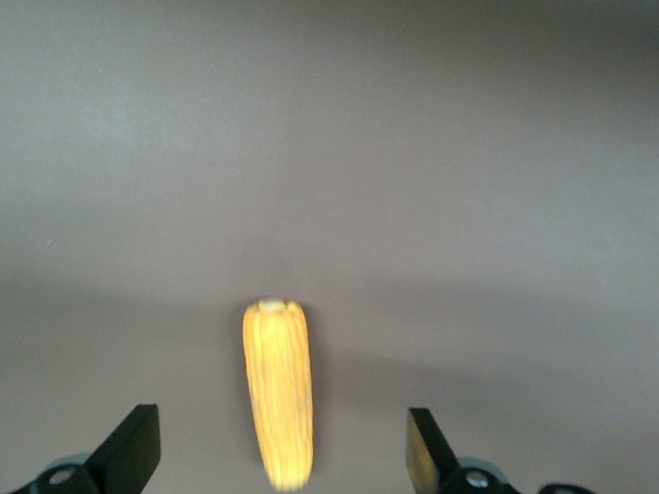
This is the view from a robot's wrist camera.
The corn near column 276, row 348 lies to the gripper's left.
The along-axis distance from the fingertips to the corn near column 276, row 348 works out to 0.158 metres.
